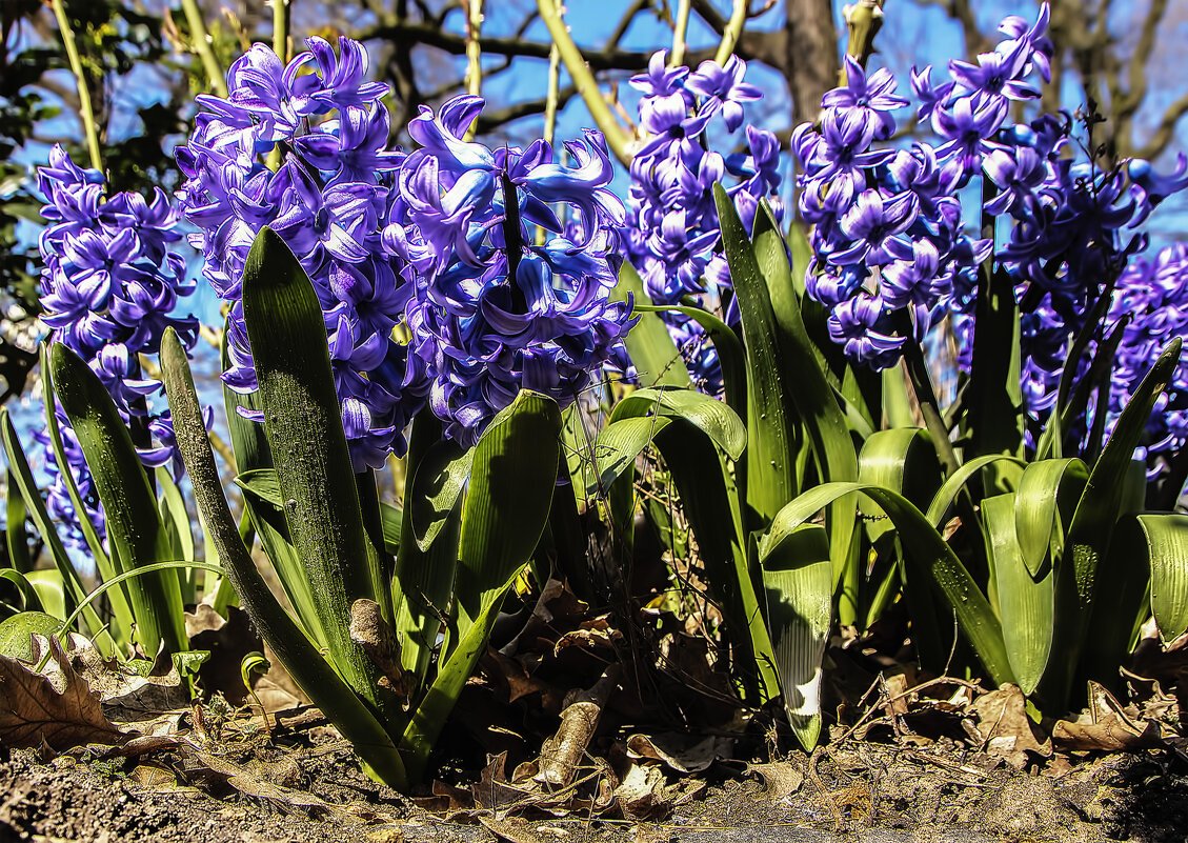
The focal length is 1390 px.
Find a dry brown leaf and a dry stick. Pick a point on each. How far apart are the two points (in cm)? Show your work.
Dry brown leaf: pixel (1107, 726), depth ≈ 59.7 cm
Dry stick: pixel (576, 731), depth ≈ 57.1 cm
Offset in the image plane ≈ 22.9 cm
Depth offset = 59.7 − 57.1 = 2.6 cm
Distance = √(offset in the image plane² + depth offset²) = √(22.9² + 2.6²) = 23.0 cm
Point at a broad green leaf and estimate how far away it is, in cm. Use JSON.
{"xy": [311, 452], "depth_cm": 51.0}
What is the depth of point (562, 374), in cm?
53.9
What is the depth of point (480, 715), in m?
0.607
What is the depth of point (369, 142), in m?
0.533
